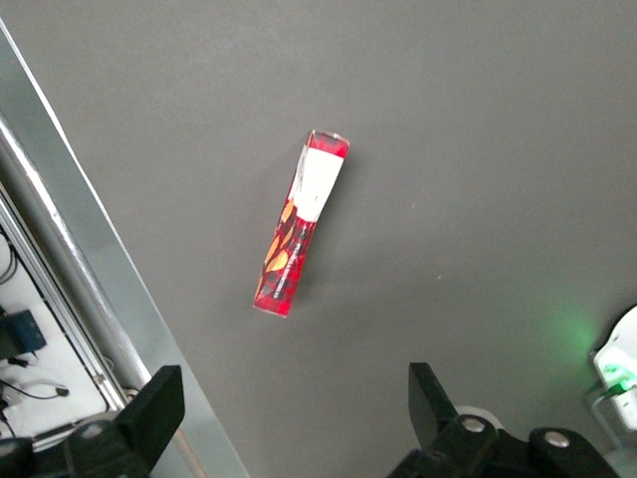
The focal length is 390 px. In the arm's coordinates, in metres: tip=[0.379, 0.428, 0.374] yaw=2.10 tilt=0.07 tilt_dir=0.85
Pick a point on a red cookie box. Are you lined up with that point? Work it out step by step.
Red cookie box: at (301, 222)
Going straight down, the gripper lands at: (303, 238)
Error right in the picture ~ -0.003 m
Error up in the picture ~ 0.017 m
Picture right, in the arm's axes = (cos(yaw), sin(yaw)) = (cos(2.10), sin(2.10)) = (-0.505, 0.863)
Picture up, in the arm's axes = (-sin(yaw), cos(yaw)) = (-0.863, -0.505)
Move = error right * picture right + error up * picture up = -0.003 * (-0.505, 0.863) + 0.017 * (-0.863, -0.505) = (-0.013, -0.011) m
New position = tip + move = (0.379, 0.428) + (-0.013, -0.011) = (0.366, 0.417) m
Length of the move = sqrt((-0.013)**2 + (-0.011)**2) = 0.017 m
Lined up (within 0.02 m)? 0.017 < 0.02, so yes
